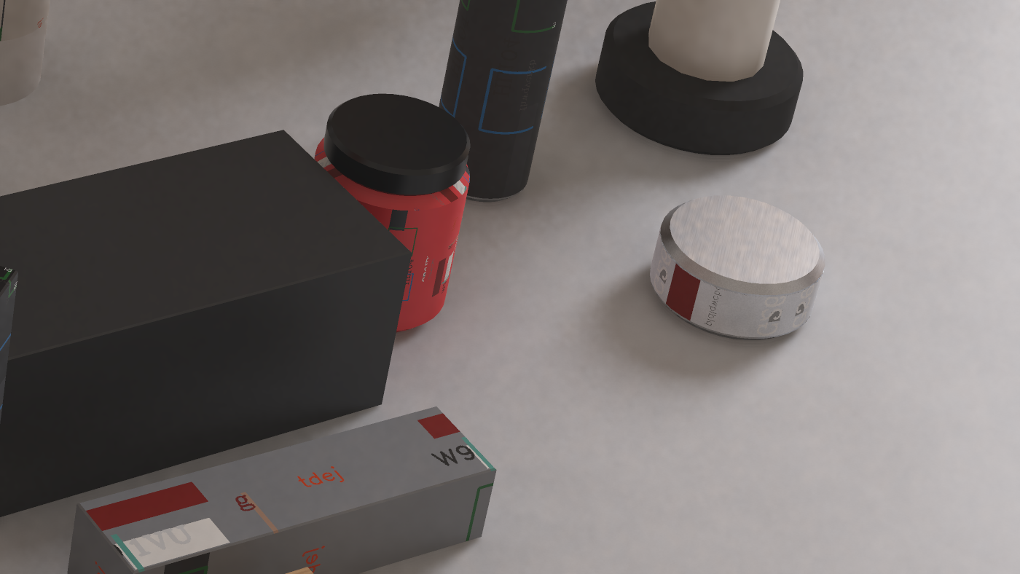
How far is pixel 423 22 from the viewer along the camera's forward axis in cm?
190.1

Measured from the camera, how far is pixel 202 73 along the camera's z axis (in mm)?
1816

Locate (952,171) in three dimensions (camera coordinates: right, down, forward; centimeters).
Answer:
(24.3, -6.4, 187.3)

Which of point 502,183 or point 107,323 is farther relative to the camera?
point 502,183

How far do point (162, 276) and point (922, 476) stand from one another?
15.28 inches

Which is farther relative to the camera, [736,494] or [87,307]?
[736,494]

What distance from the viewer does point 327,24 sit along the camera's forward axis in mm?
1881

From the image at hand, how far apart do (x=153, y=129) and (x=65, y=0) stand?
0.129 meters

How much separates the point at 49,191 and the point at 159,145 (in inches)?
8.43

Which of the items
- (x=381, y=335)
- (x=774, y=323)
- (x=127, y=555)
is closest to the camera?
(x=127, y=555)

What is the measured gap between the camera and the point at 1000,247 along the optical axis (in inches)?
71.60

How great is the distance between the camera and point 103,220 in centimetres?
153.2

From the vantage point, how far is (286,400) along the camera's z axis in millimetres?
1562

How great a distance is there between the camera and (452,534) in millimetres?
1525

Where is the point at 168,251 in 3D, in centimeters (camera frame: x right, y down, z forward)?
(-15.2, -1.6, 152.1)

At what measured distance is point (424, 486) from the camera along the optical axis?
1.496 m

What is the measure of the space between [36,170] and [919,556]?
48.4cm
